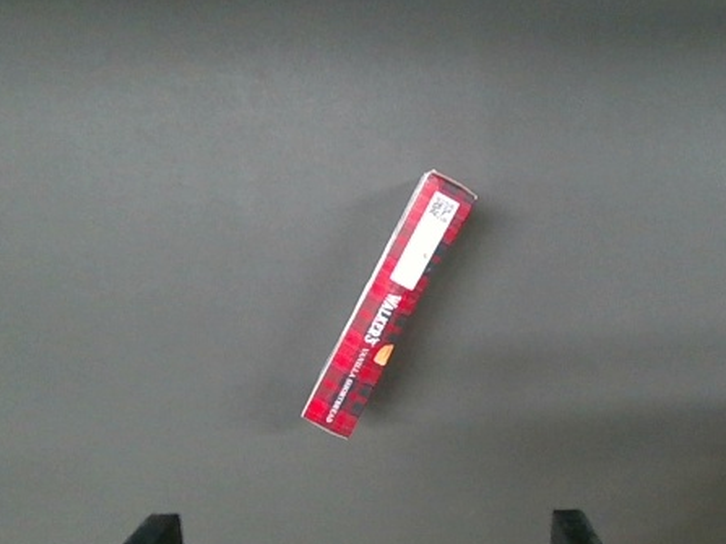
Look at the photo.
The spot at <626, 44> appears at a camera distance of 52.2 cm.
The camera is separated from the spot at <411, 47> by 53.4 cm.
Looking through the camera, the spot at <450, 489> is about 56.5 cm away.
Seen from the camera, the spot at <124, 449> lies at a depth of 57.7 cm.
